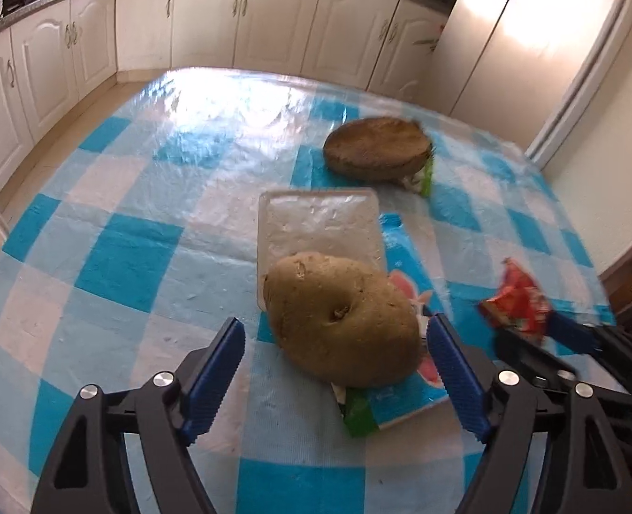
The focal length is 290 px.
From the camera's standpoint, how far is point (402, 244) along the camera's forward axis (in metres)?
0.17

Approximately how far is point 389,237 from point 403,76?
1.67 meters

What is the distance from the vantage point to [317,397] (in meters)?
0.12

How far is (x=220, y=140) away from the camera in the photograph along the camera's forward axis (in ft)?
0.71

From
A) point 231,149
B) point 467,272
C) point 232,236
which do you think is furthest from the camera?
point 231,149

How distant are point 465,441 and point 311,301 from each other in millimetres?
115

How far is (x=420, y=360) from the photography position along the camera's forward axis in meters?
0.12

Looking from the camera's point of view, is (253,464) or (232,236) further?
(232,236)

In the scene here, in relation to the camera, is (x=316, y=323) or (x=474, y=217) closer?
(x=316, y=323)

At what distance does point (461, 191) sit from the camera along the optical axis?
9.86 inches

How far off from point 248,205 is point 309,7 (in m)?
1.54

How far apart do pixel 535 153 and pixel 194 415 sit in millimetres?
536

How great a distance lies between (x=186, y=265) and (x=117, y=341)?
0.189ft

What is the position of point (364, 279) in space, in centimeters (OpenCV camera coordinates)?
(2.0, 0.9, 11.8)

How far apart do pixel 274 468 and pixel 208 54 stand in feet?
5.96

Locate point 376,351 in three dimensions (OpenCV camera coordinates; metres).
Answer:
(0.023, 0.037, 0.107)

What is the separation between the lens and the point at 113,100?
3.888 ft

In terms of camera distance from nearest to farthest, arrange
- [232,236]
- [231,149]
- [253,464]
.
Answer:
[253,464] → [232,236] → [231,149]

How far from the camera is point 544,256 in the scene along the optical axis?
22.7cm

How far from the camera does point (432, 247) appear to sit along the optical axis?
0.19 meters

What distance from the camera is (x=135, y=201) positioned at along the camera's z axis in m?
0.16

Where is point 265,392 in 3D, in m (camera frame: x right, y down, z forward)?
(-0.024, 0.061, 0.118)
